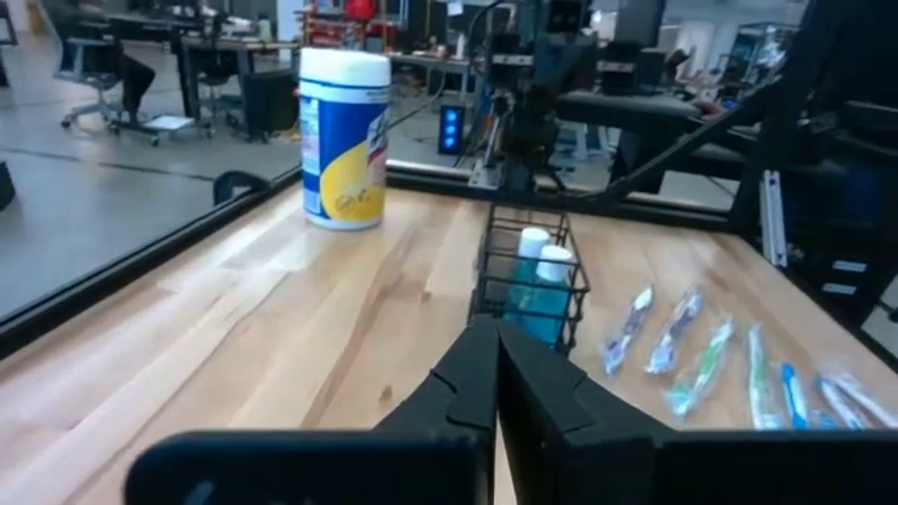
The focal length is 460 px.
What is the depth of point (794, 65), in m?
0.665
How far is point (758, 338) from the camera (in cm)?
52.0
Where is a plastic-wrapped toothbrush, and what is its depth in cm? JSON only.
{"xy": [615, 348], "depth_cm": 48.4}
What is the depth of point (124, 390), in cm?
36.0
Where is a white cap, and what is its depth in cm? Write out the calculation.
Position in the image: (550, 271)
Opposite edges: (549, 281), (559, 247)
Size in the image = sqrt((559 - 549)^2 + (281 - 247)^2) = 35 px
Real size ≈ 3.0 cm
Distance from the camera = focal length * real size / size in the image = 460 * 3.0 / 35 = 39.4 cm
